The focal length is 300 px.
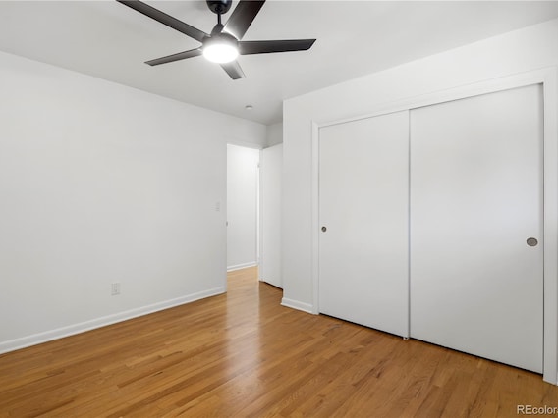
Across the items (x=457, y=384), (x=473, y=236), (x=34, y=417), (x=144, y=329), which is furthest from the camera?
(x=144, y=329)

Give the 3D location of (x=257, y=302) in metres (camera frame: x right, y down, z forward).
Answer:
(-0.27, 1.15, 3.69)

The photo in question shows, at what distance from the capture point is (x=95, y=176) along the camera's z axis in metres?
2.91

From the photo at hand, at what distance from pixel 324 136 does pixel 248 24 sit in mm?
1765

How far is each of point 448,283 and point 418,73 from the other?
5.95 feet

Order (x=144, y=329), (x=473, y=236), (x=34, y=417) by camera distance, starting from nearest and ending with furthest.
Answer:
(x=34, y=417) < (x=473, y=236) < (x=144, y=329)

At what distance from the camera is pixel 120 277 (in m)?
3.09

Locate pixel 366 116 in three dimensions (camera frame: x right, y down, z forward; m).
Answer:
(0.85, -0.91, 2.98)

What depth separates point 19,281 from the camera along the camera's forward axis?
246cm

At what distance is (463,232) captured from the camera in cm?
249

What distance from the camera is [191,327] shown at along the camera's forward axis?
2.94m

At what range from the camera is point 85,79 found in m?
2.83

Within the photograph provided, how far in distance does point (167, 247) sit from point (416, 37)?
3.15 m

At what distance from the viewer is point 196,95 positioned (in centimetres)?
341

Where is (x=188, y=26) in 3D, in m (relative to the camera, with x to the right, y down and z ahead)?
(-0.51, -1.03, 1.67)

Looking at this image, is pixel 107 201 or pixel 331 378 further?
pixel 107 201

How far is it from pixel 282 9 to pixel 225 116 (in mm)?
2338

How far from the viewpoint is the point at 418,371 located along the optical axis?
2226 millimetres

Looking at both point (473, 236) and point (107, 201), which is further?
point (107, 201)

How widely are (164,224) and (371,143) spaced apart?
2436 millimetres

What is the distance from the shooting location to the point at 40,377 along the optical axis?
6.76 ft

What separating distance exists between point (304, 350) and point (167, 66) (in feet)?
8.97

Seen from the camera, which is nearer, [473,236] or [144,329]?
[473,236]
